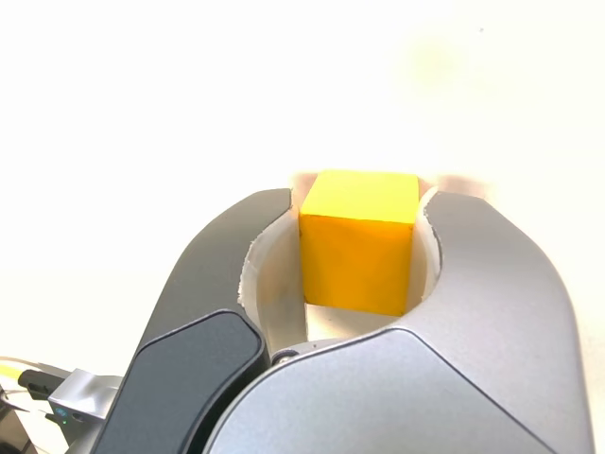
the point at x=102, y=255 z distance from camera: 219 mm
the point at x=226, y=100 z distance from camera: 149 mm
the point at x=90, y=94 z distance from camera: 165 mm
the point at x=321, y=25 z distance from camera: 126 mm
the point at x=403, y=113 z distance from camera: 133 mm
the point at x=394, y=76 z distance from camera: 128 mm
